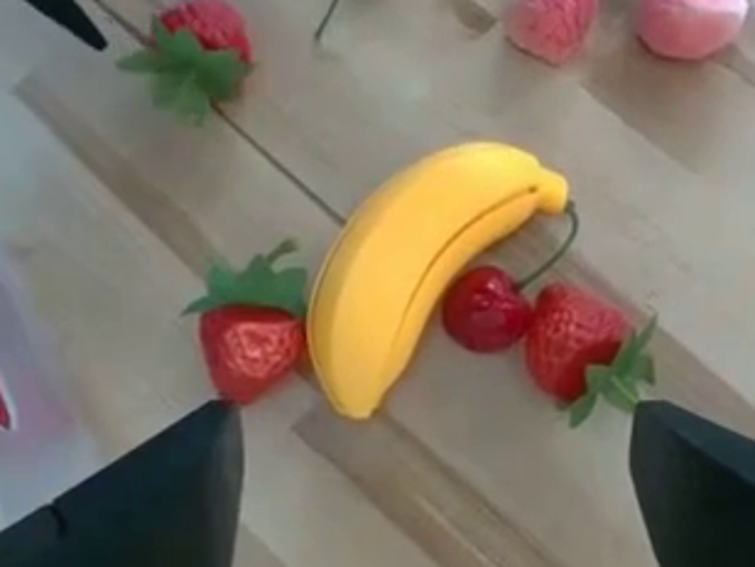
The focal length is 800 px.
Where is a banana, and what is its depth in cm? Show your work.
Position in the image: (462, 200)
Edge pixels: (314, 364), (516, 149)
Span in pixels = sqrt((516 - 314)^2 + (364 - 149)^2) = 295 px
Actual span ≈ 8.6 cm
Distance = focal length * actual span / span in pixels = 800 * 8.6 / 295 = 23.3 cm
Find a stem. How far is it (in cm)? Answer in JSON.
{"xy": [569, 212], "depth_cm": 25.2}
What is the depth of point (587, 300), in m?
0.227
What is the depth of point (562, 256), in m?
0.252
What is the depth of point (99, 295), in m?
0.263
